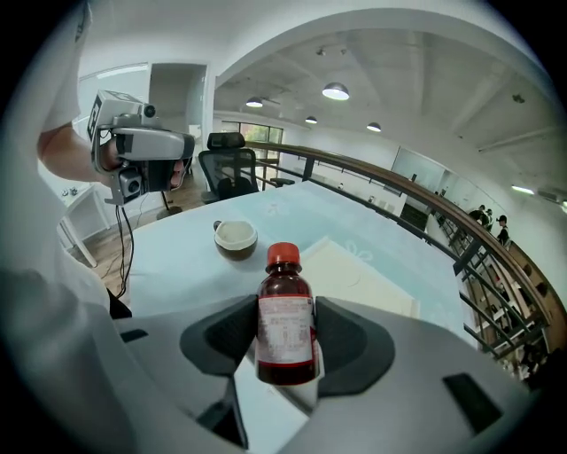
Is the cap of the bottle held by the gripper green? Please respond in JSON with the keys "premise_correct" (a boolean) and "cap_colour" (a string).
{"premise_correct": false, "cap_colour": "red"}
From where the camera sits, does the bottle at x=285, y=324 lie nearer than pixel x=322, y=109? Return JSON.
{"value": true}
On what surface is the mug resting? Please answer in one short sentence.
The mug is resting on the light-coloured table.
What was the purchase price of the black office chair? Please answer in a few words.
The photo cannot show that.
